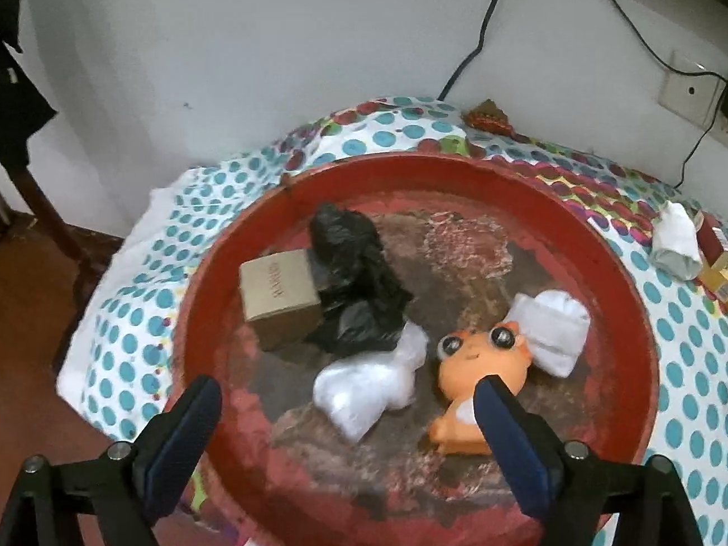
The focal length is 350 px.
If the robot picked up the orange toy, it would carry it to the crinkled black plastic bag at (365, 299) by moving it to the left in the frame.
Since the orange toy won't move, the small tan box at (282, 304) must go to the right in the image to meet it.
In this shot, the vertical image direction of the crinkled black plastic bag at (365, 299) with respect to the worn round red tray at (381, 518) is up.
Sliding the small tan box at (282, 304) over to the worn round red tray at (381, 518) would move it in the image in this vertical direction: down.
